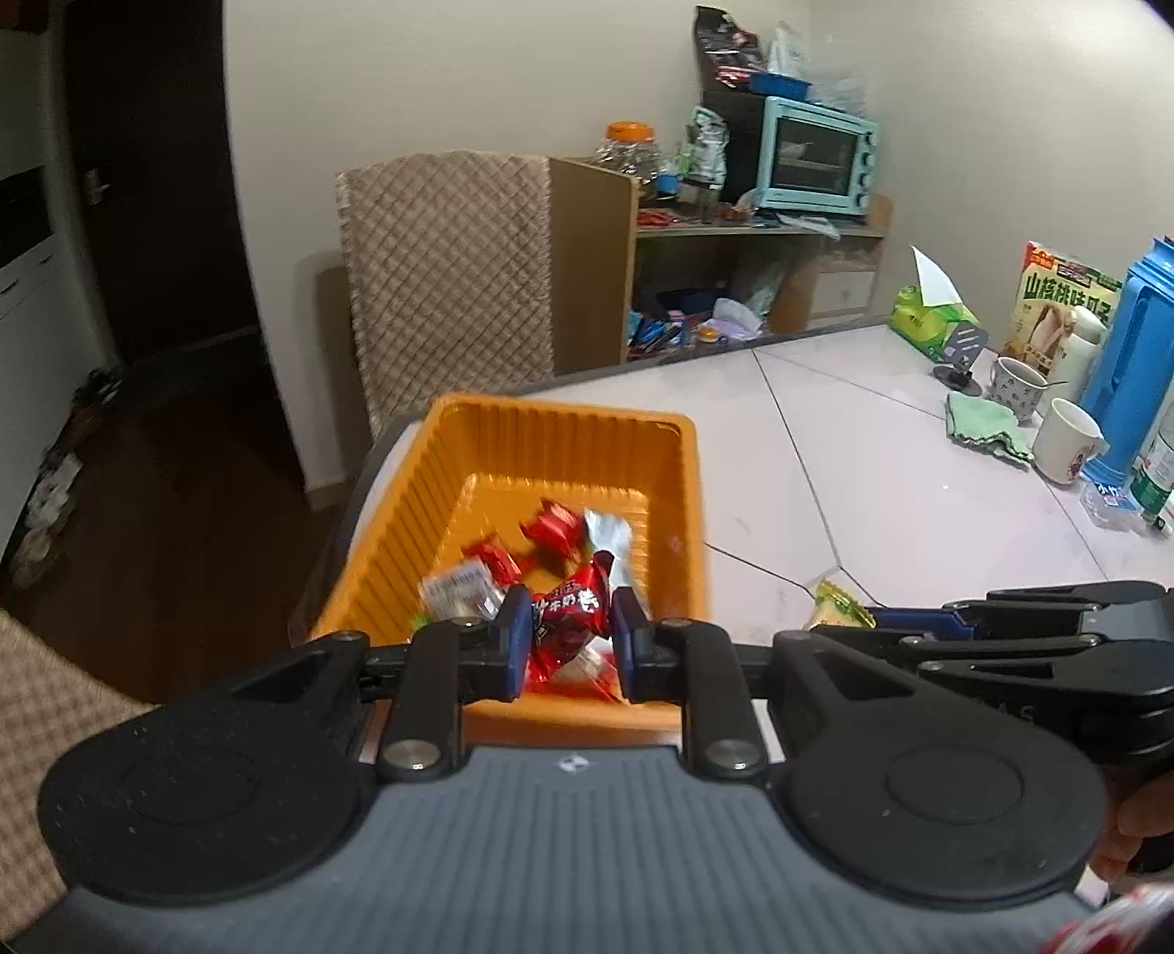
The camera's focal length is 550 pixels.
gripper aperture needed for the red candy @ (x=556, y=528)? Just about 0.037 m.
please estimate depth for the red candy @ (x=556, y=528) Its depth is about 0.385 m.
Which is closer: the yellow snack @ (x=837, y=607), the ribbed orange plastic tray @ (x=478, y=468)? That would be the yellow snack.
